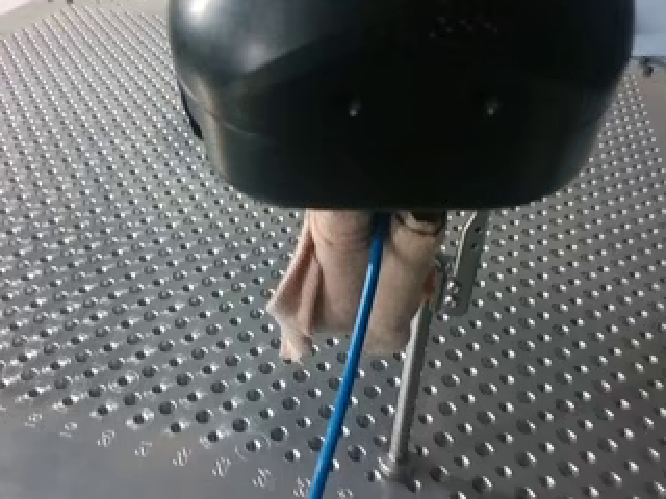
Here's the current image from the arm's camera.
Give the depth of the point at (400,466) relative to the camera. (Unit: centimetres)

29.5

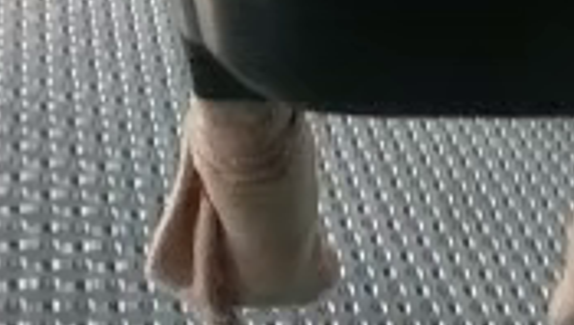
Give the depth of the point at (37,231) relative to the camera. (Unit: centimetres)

49.7

